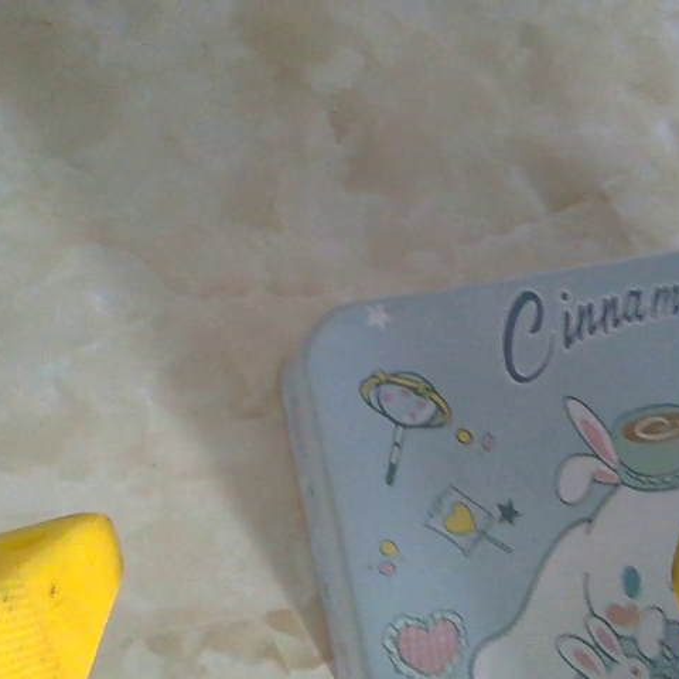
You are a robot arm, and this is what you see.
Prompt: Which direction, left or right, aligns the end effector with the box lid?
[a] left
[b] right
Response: b

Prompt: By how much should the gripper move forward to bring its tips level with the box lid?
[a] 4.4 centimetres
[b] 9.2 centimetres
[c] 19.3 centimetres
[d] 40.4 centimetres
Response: a

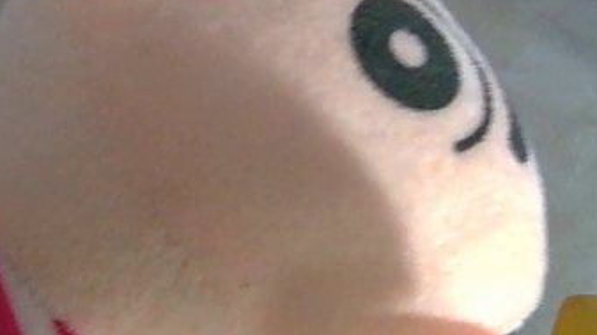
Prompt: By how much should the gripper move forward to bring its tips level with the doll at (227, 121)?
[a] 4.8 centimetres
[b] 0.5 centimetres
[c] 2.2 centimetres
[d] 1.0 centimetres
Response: c

